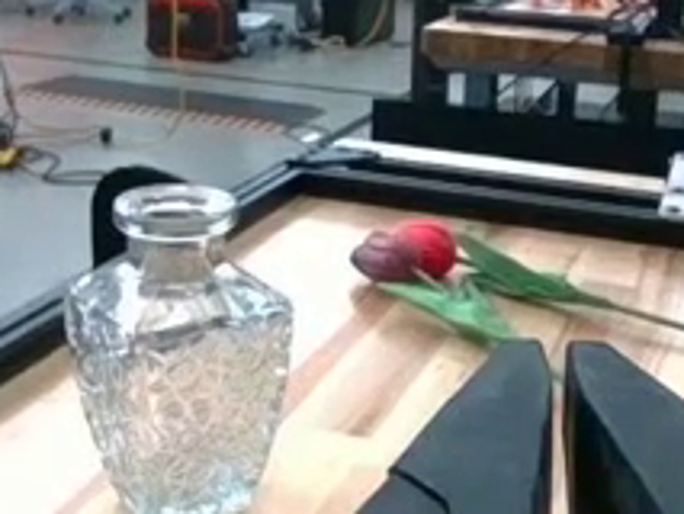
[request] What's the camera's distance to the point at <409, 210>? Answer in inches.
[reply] 32 inches
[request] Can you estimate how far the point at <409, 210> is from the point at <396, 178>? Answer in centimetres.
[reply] 4 centimetres
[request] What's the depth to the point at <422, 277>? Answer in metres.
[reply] 0.67 metres
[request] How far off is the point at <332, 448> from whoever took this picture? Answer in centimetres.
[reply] 48 centimetres
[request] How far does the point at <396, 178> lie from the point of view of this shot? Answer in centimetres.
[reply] 84 centimetres
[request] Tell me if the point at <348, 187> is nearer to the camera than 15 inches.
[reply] No
